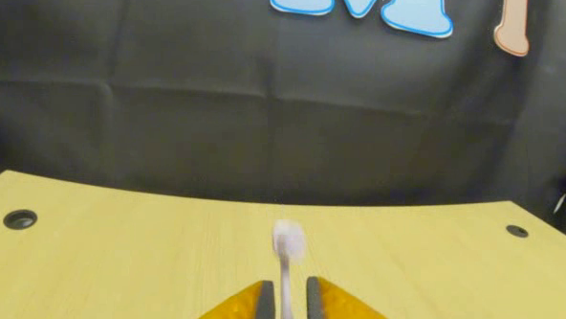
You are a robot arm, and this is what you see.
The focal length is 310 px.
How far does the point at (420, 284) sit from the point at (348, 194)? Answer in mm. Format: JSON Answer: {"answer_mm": 342}
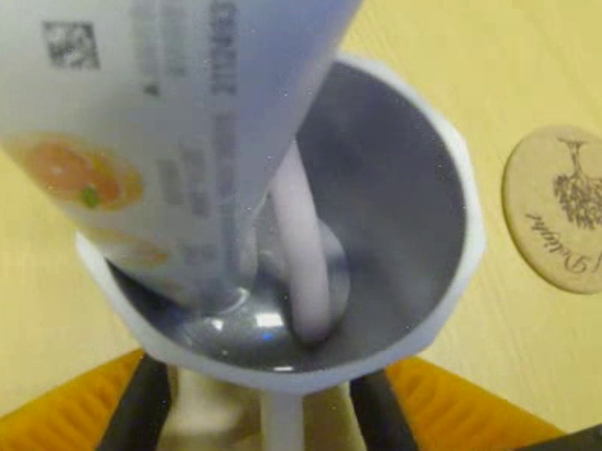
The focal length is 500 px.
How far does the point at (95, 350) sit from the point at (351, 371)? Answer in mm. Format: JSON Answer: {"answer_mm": 113}
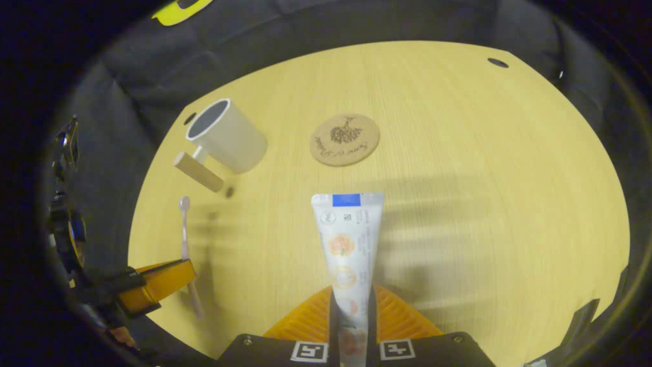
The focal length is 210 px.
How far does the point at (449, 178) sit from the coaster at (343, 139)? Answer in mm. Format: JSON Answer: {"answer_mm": 143}
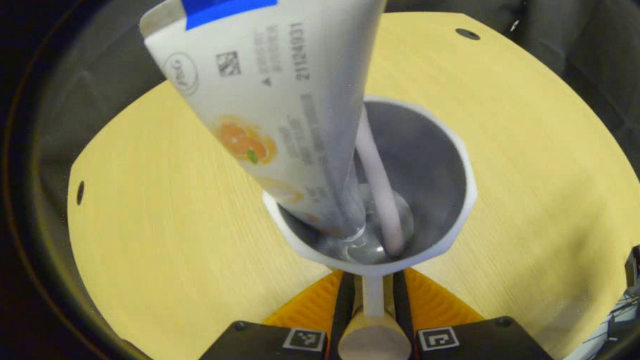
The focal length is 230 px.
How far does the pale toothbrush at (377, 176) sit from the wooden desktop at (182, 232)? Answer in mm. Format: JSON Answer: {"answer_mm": 196}
